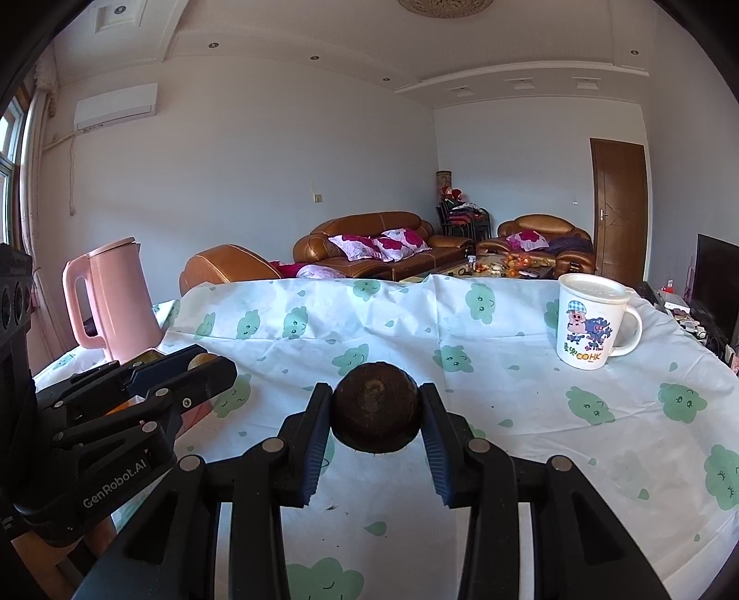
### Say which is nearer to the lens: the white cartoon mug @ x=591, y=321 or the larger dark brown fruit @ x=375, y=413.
larger dark brown fruit

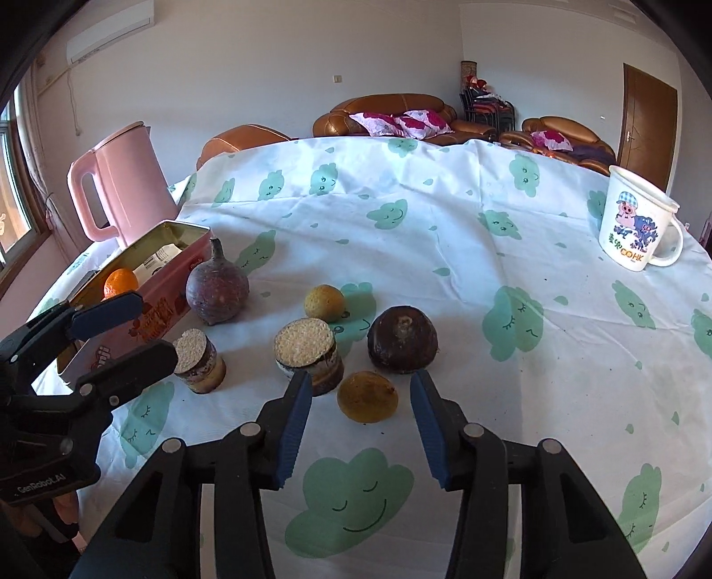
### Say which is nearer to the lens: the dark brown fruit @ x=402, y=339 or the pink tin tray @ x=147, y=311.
dark brown fruit

